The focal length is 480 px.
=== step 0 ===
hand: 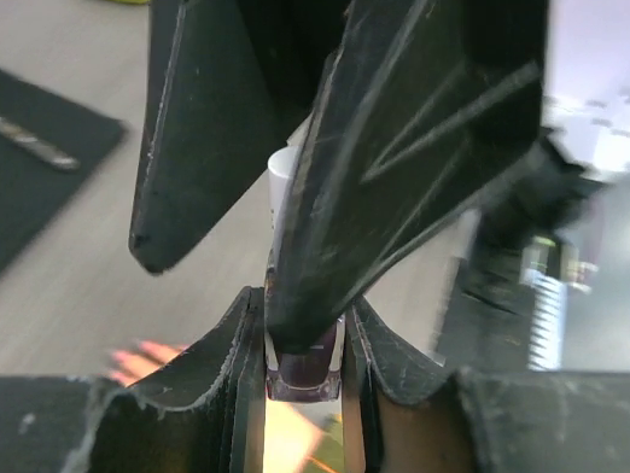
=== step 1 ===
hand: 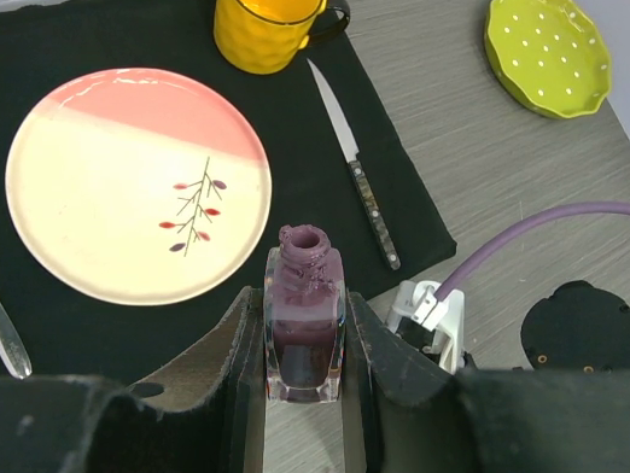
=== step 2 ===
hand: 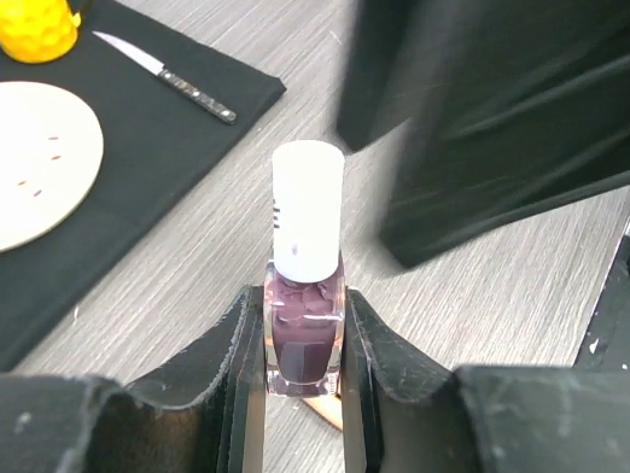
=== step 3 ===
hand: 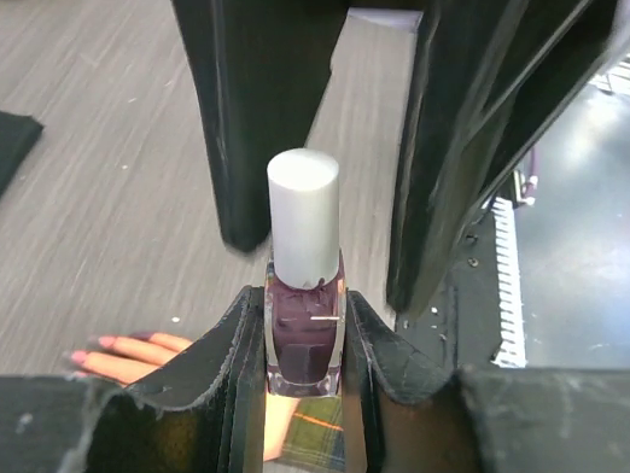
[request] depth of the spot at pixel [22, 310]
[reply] ~37.7 cm
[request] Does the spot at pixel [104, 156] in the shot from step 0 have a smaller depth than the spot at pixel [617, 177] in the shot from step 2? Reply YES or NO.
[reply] NO
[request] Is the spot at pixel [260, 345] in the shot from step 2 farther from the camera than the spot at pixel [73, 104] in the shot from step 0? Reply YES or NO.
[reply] NO
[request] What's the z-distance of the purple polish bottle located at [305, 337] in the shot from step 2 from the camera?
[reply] ~11.4 cm
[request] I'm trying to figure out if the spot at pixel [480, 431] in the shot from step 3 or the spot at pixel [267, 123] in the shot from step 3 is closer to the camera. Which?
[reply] The spot at pixel [480, 431] in the shot from step 3
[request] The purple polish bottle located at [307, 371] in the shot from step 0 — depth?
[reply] ~11.5 cm
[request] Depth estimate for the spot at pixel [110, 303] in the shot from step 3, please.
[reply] ~39.4 cm
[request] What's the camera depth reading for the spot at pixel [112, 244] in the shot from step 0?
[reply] ~44.1 cm
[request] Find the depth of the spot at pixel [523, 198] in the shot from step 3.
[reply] ~55.2 cm
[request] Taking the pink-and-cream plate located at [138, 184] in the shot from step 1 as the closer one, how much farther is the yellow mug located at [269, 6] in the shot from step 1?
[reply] ~6.4 cm
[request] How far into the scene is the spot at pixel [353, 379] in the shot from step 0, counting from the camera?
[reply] ~7.9 cm
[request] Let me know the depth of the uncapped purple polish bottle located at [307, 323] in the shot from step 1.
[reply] ~11.4 cm
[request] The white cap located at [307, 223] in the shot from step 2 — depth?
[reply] ~10.3 cm
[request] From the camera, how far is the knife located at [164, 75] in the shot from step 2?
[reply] ~52.4 cm
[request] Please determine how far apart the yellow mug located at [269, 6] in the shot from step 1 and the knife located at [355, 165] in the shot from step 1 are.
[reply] ~17.6 cm
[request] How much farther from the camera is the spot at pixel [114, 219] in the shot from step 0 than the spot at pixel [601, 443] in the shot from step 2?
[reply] 42.6 cm
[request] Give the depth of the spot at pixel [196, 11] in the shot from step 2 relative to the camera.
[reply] ~60.1 cm
